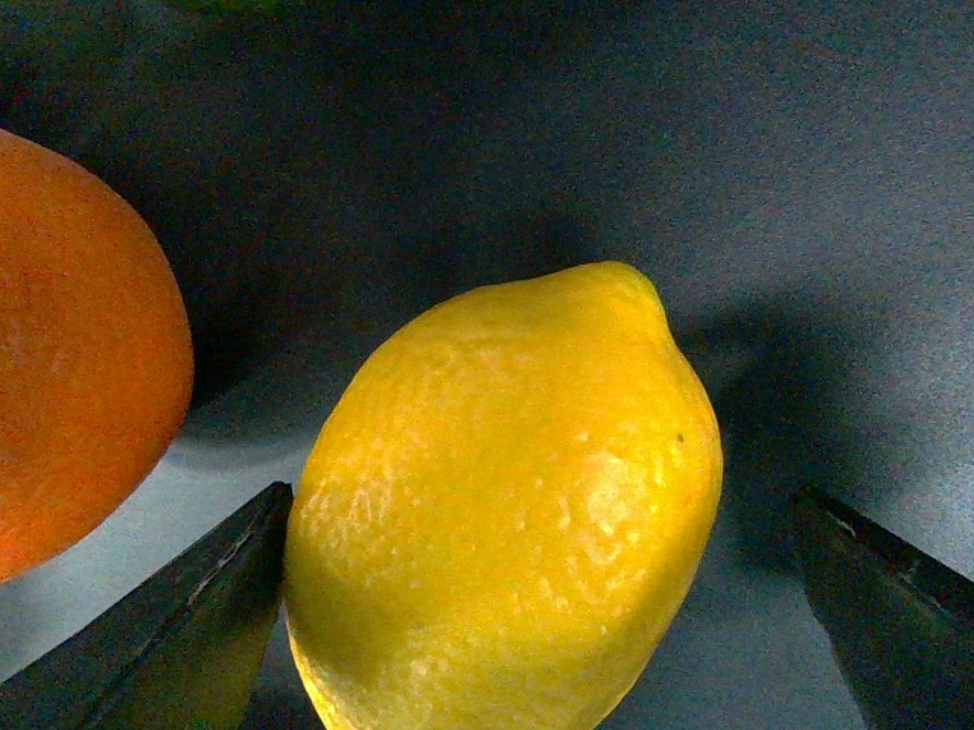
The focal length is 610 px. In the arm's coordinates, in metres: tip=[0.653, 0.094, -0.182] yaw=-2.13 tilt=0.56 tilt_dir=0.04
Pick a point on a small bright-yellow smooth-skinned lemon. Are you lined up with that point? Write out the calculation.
Small bright-yellow smooth-skinned lemon: at (502, 519)
Going straight down, the gripper lands at: (534, 508)
Gap right in the image ≈ 0.003 m
Gap up in the image ≈ 0.007 m
Image right, in the arm's axes = (cos(yaw), sin(yaw)) = (cos(-2.13), sin(-2.13)) = (-0.531, -0.848)
Image up, in the arm's axes = (-sin(yaw), cos(yaw)) = (0.848, -0.531)
Move = gap right × image right + gap up × image up = 0.003 × (-0.531, -0.848) + 0.007 × (0.848, -0.531) = (0.004, -0.006) m
Target = tip + move = (0.653, 0.094) + (0.004, -0.006) = (0.657, 0.088) m
Distance to move = √(0.004² + (-0.006)²) = 0.007 m
Lined up (within 0.02 m)? 0.007 < 0.02, so yes
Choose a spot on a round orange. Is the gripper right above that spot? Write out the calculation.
Round orange: at (76, 336)
Going straight down, the gripper lands at: (534, 508)
Gap right in the image ≈ -0.074 m
Gap up in the image ≈ 0.027 m
Image right, in the arm's axes = (cos(yaw), sin(yaw)) = (cos(-2.13), sin(-2.13)) = (-0.531, -0.848)
Image up, in the arm's axes = (-sin(yaw), cos(yaw)) = (0.848, -0.531)
Move = gap right × image right + gap up × image up = -0.074 × (-0.531, -0.848) + 0.027 × (0.848, -0.531) = (0.062, 0.048) m
Target = tip + move = (0.653, 0.094) + (0.062, 0.048) = (0.715, 0.142) m
Distance to move = √(0.062² + 0.048²) = 0.078 m
Lined up (within 0.02 m)? 0.078 ≥ 0.02, so no
